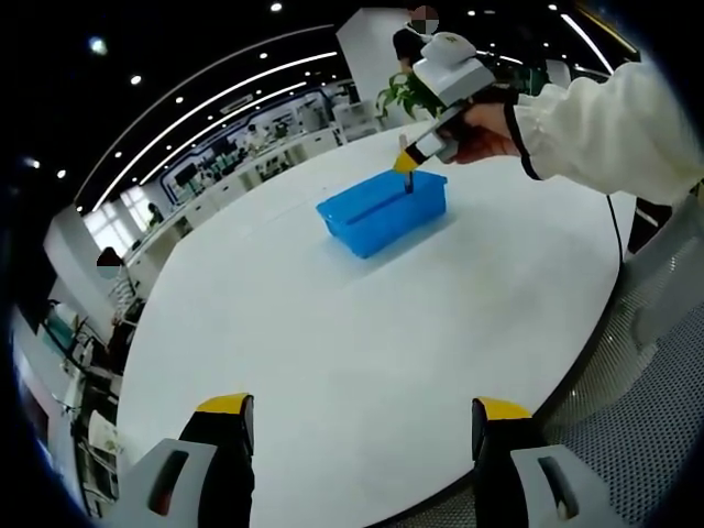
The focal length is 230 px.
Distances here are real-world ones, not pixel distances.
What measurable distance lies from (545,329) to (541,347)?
1.9 cm

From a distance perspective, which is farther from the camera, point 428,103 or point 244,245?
point 428,103

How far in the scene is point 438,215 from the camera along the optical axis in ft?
1.046

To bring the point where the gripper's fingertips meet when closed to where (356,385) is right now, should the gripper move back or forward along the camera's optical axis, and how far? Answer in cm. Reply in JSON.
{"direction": "forward", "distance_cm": 6.8}

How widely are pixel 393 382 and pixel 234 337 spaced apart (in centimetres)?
21.5

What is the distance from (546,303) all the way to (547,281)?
3.1 cm

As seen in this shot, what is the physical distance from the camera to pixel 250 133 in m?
4.072

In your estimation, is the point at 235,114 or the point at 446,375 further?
the point at 235,114

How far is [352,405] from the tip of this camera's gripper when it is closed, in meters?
0.070

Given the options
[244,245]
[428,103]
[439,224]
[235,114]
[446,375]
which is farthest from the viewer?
[235,114]

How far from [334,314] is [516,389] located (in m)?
0.191

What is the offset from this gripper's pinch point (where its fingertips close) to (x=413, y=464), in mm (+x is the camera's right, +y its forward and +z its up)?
(30, 10, -68)

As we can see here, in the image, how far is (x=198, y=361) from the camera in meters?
0.256

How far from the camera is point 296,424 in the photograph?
17.0cm

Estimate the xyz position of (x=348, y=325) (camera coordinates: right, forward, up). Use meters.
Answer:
(-0.017, 0.231, -0.040)

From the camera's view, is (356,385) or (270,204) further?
(270,204)

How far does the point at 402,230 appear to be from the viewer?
11.80 inches

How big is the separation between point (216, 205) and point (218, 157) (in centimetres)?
317.9

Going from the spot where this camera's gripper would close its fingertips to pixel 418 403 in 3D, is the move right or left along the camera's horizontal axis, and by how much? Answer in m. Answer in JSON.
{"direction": "right", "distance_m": 0.037}

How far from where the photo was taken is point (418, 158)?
24.1cm

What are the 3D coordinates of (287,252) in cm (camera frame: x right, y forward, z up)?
(-12.9, 37.2, 5.4)

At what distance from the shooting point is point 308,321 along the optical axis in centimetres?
25.0

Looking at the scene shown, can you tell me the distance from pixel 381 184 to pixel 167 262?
889 mm

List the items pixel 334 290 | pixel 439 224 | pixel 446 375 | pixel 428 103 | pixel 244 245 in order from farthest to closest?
pixel 428 103
pixel 244 245
pixel 439 224
pixel 334 290
pixel 446 375

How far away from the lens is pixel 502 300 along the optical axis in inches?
7.66

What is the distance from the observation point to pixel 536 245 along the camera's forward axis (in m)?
0.224

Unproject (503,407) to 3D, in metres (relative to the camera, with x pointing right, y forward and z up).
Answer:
(0.063, 0.081, -0.056)
